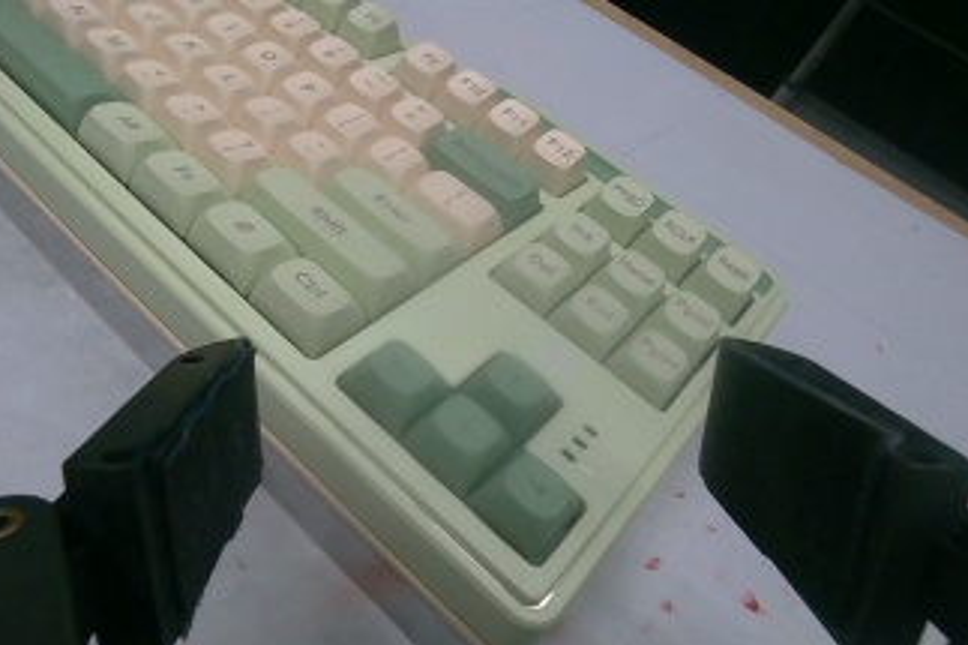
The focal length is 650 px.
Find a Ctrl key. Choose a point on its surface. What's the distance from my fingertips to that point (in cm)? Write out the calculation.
Where the fingertips would meet: pixel (481, 398), depth: about 11.2 cm
Ctrl key: pixel (301, 298), depth: about 14.7 cm
Ahead = object depth - fingertip depth = 14.7 - 11.2 = 3.5 cm
Right of the fingertips: about -3.8 cm
Down from the fingertips: about -2.0 cm
Total distance = sqrt(ahead^2 + right^2 + down^2) = sqrt(3.5^2 + (-3.8)^2 + (-2.0)^2) = 5.5 cm
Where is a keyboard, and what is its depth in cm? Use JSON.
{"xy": [328, 199], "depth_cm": 17.6}
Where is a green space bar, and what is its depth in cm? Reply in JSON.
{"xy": [13, 37], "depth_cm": 17.9}
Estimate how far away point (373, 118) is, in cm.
19.7
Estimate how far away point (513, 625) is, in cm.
12.4
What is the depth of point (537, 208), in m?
0.20
